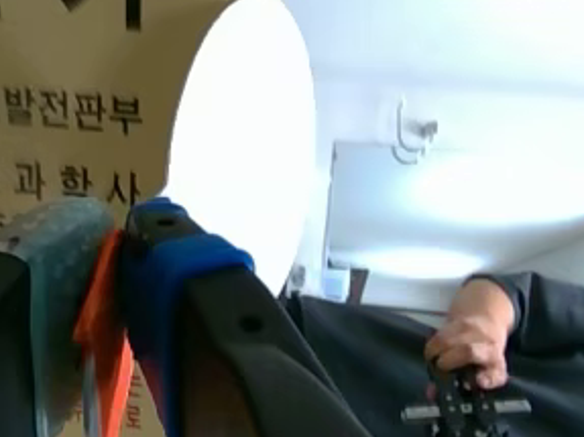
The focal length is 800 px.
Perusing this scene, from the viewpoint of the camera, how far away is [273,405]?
2.88 inches

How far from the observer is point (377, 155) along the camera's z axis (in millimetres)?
2872

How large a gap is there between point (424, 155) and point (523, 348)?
5.646ft

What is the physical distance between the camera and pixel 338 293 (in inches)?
107.31

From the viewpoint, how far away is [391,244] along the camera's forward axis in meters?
3.188

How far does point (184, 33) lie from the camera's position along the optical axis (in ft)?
0.468

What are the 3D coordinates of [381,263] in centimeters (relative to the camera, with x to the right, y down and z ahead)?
(34.6, 17.7, 324.3)

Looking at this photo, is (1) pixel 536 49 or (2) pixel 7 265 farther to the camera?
(1) pixel 536 49

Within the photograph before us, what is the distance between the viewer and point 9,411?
3.45 inches

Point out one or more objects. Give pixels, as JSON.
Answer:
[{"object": "white round disc", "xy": [245, 143]}]

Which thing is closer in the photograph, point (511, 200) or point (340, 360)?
point (340, 360)

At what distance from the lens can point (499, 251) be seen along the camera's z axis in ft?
10.502

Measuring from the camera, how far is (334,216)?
311.2 centimetres

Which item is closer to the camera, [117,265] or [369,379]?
[117,265]

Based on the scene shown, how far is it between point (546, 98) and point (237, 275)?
113.16 inches

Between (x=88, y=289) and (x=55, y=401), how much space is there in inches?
0.59

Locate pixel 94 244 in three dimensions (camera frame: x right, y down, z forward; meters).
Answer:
(-0.026, 0.004, 0.105)

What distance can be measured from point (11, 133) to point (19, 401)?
80 millimetres
